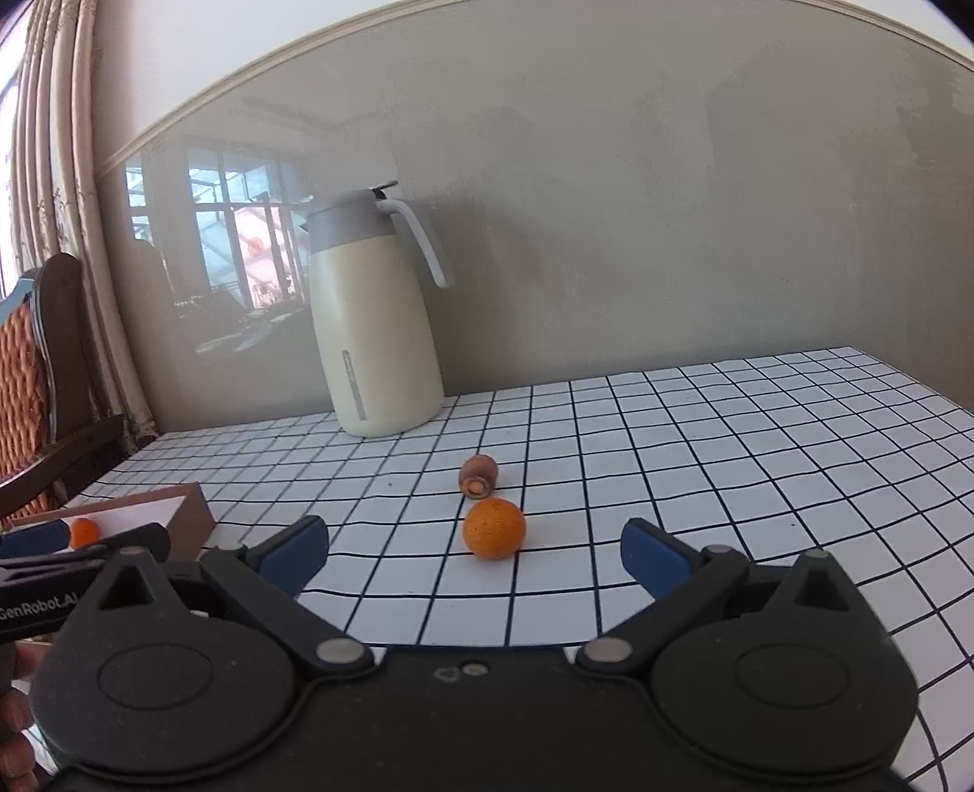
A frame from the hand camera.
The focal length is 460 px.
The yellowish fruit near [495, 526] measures 4 cm across.
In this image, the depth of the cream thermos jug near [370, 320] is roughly 46 cm.
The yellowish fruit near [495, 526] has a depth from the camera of 26 cm.
